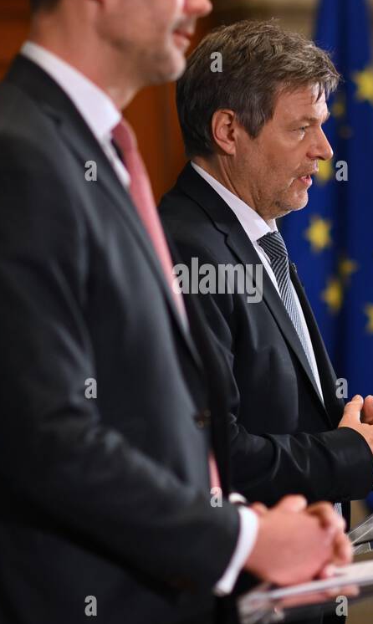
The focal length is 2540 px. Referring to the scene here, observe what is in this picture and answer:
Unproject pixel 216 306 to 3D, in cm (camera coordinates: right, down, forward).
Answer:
(4, -1, 380)

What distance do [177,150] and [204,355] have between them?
607cm

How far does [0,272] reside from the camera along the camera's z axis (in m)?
2.44

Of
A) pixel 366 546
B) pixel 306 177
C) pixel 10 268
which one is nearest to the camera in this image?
pixel 10 268

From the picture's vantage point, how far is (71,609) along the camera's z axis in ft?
8.34

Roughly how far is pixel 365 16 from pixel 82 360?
584cm

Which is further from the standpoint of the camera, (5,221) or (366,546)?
(366,546)

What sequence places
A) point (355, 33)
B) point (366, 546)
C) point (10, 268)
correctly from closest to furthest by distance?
1. point (10, 268)
2. point (366, 546)
3. point (355, 33)

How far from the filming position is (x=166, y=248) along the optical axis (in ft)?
9.71

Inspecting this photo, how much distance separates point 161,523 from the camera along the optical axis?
2.45 m

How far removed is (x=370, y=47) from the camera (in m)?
8.28

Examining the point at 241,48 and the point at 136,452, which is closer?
the point at 136,452

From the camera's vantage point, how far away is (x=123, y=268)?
259cm

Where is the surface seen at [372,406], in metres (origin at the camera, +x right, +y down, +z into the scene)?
(0.30, 0.15, 4.05)

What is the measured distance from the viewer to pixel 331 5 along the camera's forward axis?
8.19m

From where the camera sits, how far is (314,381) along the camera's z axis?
408 cm

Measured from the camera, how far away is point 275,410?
3.89 metres

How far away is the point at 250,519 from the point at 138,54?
507mm

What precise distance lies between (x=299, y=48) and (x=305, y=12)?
4744mm

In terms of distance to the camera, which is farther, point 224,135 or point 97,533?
point 224,135

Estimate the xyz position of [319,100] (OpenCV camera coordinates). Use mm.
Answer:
(221, -350, 4210)

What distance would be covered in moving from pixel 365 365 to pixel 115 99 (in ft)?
18.2

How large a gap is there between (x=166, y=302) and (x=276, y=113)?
4.73 ft
